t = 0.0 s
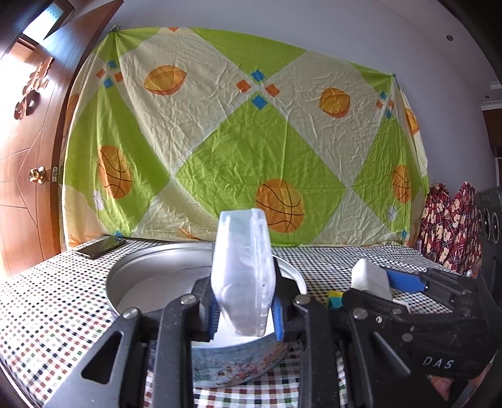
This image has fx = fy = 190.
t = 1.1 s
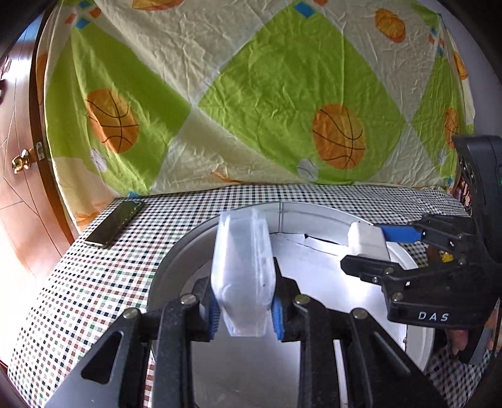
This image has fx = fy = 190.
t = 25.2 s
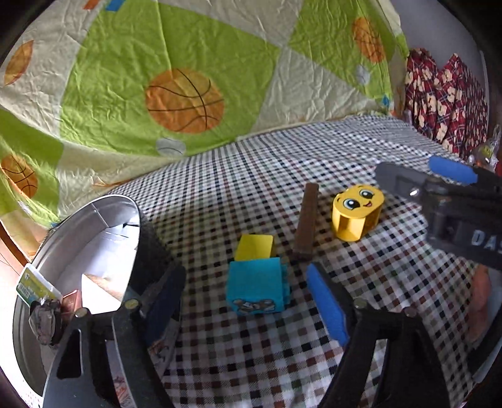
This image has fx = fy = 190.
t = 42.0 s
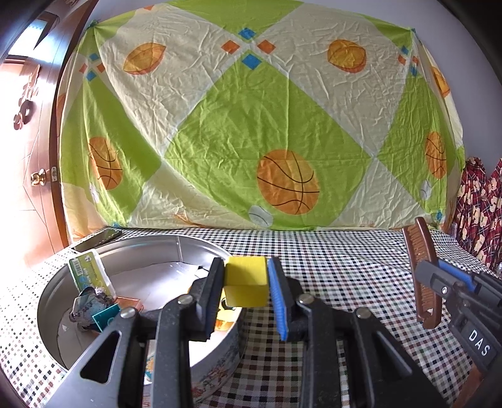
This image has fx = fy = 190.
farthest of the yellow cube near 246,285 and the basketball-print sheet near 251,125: basketball-print sheet
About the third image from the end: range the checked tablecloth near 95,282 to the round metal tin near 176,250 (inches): 6
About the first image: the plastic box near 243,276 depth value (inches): 3
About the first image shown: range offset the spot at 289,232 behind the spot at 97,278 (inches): 12
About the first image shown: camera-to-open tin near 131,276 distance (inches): 10
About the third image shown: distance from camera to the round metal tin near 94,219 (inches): 9
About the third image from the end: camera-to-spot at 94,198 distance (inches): 16
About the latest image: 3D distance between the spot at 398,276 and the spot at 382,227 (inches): 10
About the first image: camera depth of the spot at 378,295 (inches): 4
